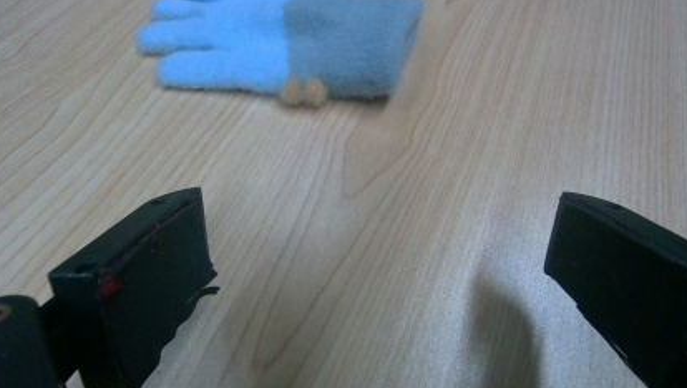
Is the point at (x=463, y=310) at a shallower depth than the point at (x=382, y=101)?
=> yes
between the point at (x=639, y=264) and the point at (x=209, y=357) which is further from camera
=> The point at (x=209, y=357) is the more distant one.
Is the point at (x=261, y=101) more in the foreground than the point at (x=576, y=231)?
=> no
Find the depth of the point at (x=583, y=143). Answer in centimeters. No need to be exact.
=> Maybe 14 cm.
Next, the distance between the point at (x=261, y=101) and the point at (x=576, y=231). Answer in centimeters. No need to be exact.
=> Around 12 cm.
